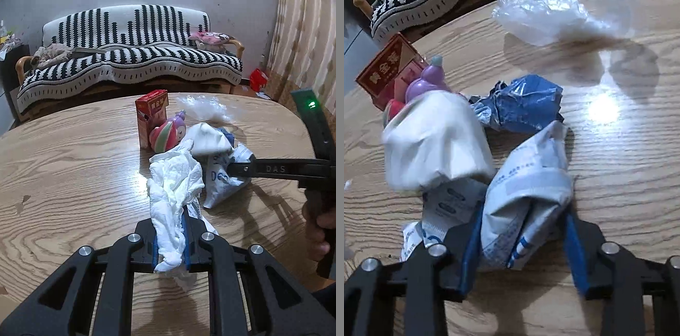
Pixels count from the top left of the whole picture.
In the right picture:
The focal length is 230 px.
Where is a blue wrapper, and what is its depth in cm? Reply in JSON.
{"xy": [522, 107], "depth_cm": 13.6}
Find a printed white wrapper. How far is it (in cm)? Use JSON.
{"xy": [526, 205], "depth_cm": 9.9}
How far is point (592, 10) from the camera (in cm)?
21.0
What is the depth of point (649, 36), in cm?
16.6
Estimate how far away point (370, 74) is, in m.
0.154
